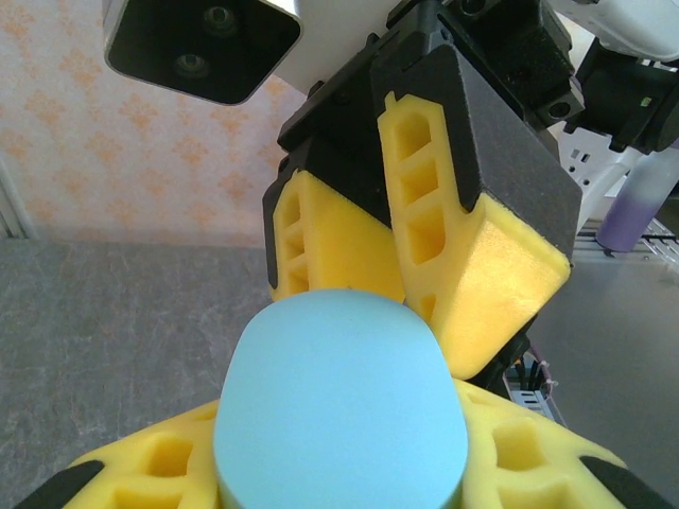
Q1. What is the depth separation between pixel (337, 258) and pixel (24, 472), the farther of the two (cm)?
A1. 30.4 centimetres.

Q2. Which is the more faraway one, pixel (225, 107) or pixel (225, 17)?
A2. Pixel (225, 107).

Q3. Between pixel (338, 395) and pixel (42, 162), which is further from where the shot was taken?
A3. Pixel (42, 162).

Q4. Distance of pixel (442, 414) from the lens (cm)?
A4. 6.4 centimetres.

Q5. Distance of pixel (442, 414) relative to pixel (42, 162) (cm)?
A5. 83.6 centimetres.

